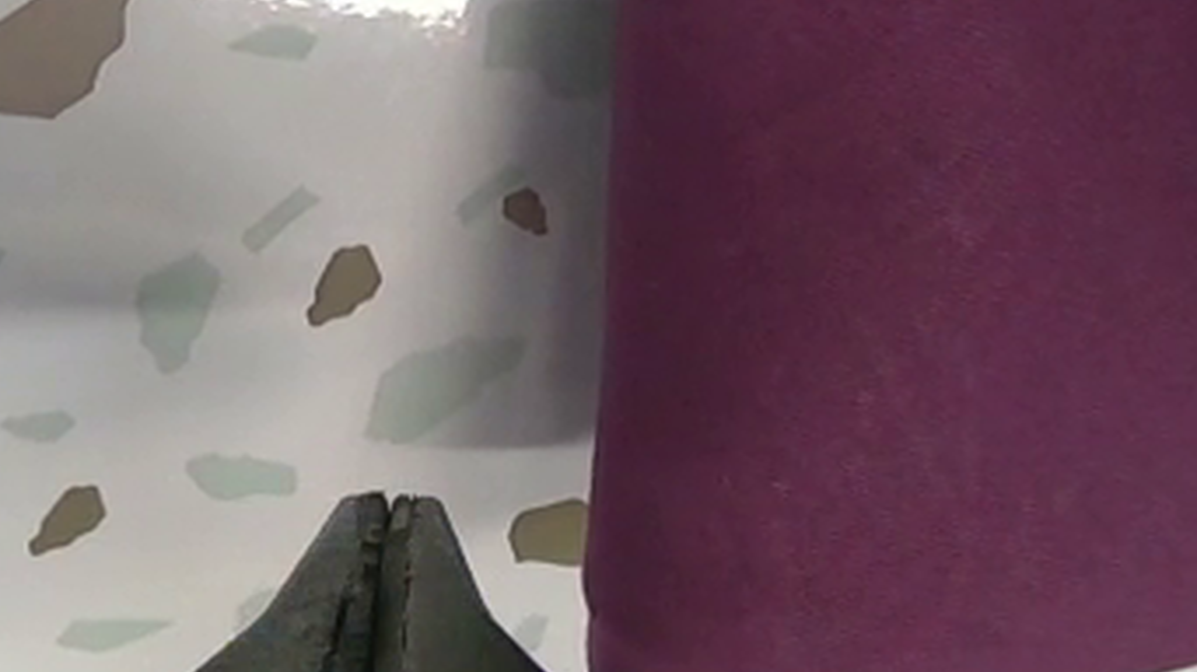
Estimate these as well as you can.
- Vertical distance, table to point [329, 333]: 0.0 cm.
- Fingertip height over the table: 3.6 cm.
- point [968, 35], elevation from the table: 3.4 cm.
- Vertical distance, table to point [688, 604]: 4.6 cm.
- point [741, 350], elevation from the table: 3.8 cm.
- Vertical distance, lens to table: 13.9 cm.
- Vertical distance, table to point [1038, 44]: 3.5 cm.
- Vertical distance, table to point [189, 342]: 0.0 cm.
